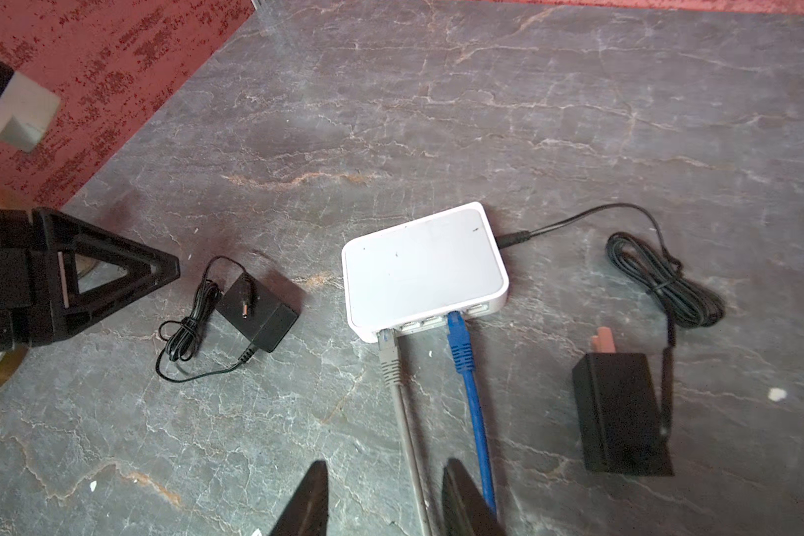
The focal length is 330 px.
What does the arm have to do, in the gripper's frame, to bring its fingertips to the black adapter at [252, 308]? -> left by 9.0 cm, then down by 3.3 cm, then forward by 14.9 cm
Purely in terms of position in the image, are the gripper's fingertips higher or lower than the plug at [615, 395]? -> lower
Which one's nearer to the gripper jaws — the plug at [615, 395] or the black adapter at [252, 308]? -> the plug
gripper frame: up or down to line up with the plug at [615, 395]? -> down
